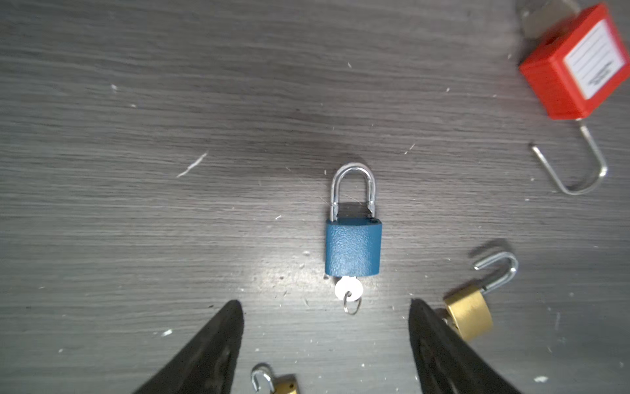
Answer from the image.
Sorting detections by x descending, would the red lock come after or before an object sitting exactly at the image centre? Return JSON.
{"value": "before"}
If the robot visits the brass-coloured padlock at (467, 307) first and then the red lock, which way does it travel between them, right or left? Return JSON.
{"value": "right"}
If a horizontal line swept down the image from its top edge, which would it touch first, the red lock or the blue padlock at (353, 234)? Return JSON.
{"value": "the red lock"}
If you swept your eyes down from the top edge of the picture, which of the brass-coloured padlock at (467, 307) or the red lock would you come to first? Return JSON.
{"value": "the red lock"}
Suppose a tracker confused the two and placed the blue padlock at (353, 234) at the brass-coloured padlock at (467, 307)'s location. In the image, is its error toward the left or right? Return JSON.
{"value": "right"}
